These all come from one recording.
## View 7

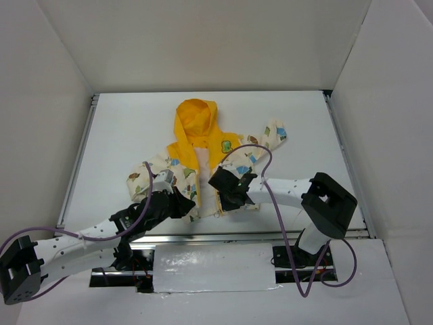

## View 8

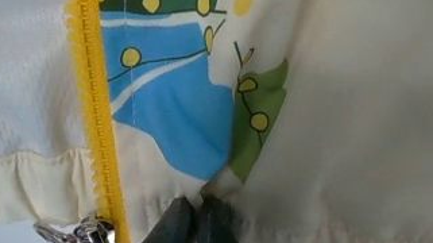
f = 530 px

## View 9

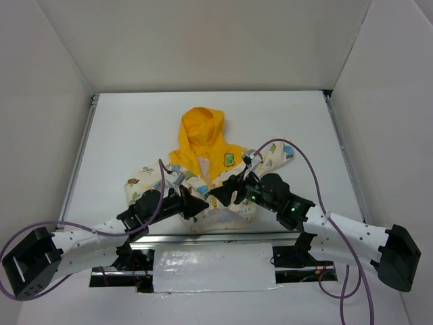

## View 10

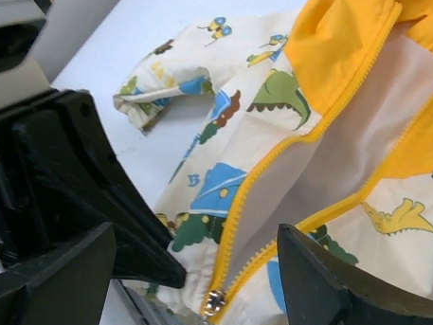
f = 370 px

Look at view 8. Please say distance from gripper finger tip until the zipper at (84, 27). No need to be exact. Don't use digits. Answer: Fifty-nine millimetres
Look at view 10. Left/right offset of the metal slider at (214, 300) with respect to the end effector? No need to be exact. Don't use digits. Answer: Right nine millimetres
